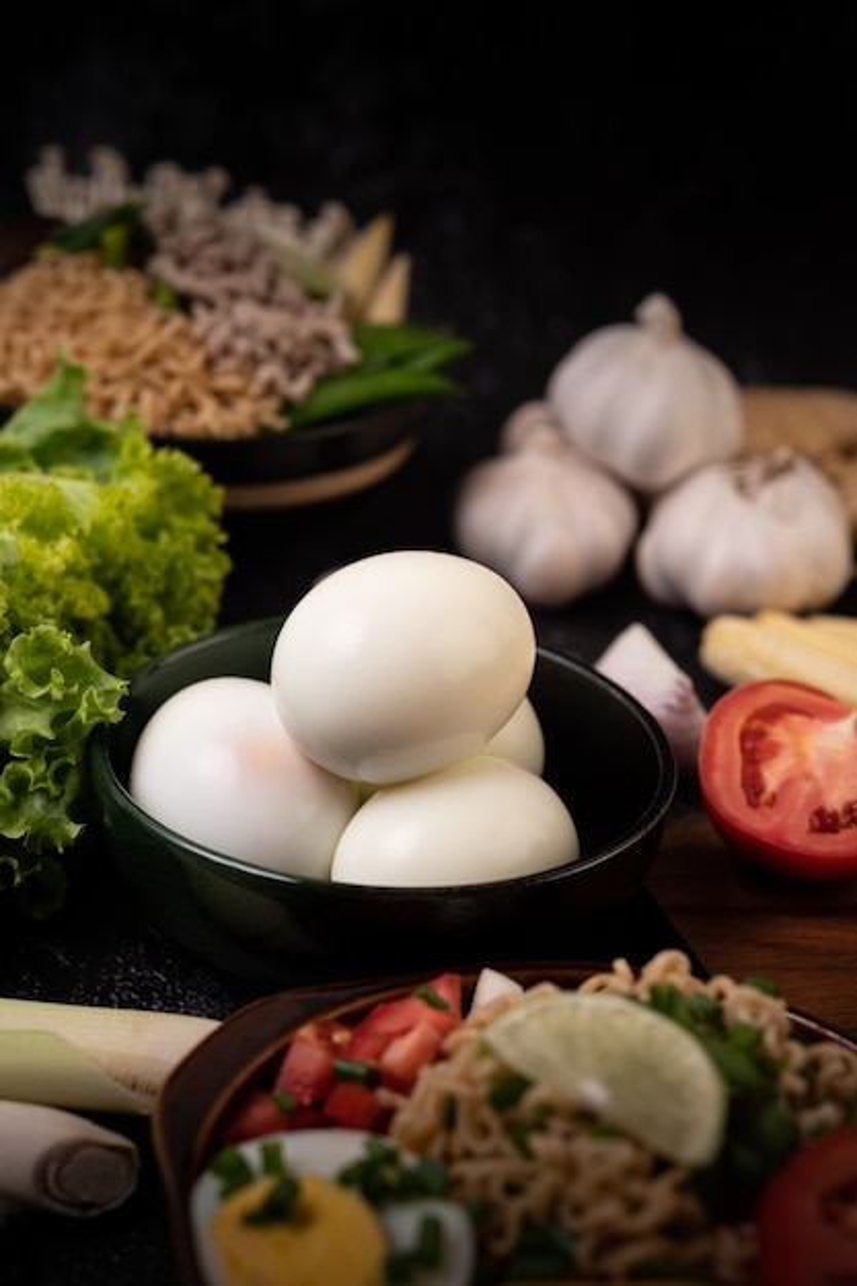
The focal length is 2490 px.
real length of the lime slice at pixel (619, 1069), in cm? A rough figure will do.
4 centimeters

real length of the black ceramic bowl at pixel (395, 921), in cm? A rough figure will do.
11 centimeters

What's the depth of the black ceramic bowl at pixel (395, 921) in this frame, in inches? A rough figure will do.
20 inches

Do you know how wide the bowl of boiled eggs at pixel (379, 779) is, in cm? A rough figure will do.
12 centimeters

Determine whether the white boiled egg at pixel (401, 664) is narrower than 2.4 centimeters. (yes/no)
no

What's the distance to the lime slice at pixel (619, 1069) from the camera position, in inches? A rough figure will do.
17 inches

